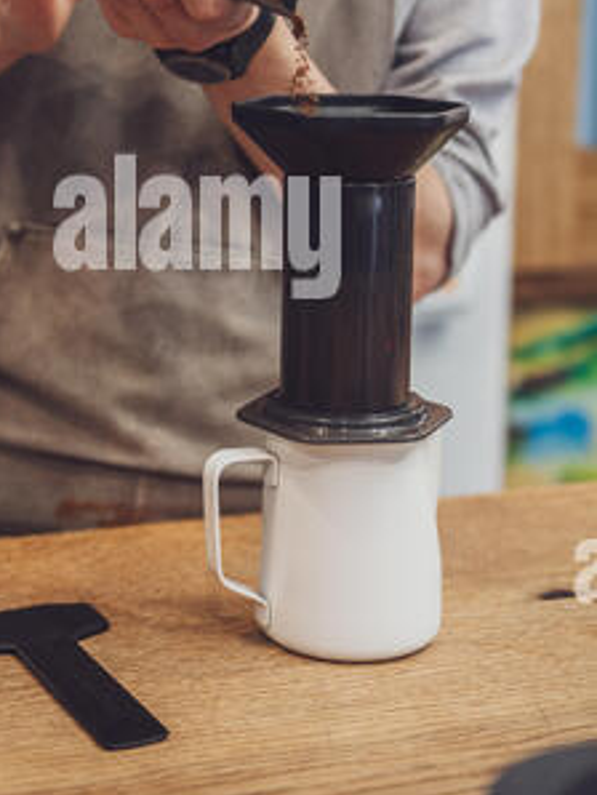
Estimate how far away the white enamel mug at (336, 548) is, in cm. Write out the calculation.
Edge pixels: (205, 546), (440, 546)
Physical size: about 15.0 cm
Apparent size = 440 - 205 = 235 px
Focal length: about 1340 px
Distance = focal length * physical size / apparent size = 1340 * 15.0 / 235 = 85.5 cm
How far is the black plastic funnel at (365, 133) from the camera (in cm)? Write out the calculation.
Edge pixels: (234, 123), (467, 123)
Physical size: about 14.2 cm
Apparent size = 467 - 234 = 233 px
Distance = focal length * physical size / apparent size = 1340 * 14.2 / 233 = 81.7 cm
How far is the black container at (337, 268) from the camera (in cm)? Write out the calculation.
Edge pixels: (350, 95), (350, 444)
Physical size: about 22.0 cm
Apparent size = 444 - 95 = 349 px
Distance = focal length * physical size / apparent size = 1340 * 22.0 / 349 = 84.5 cm
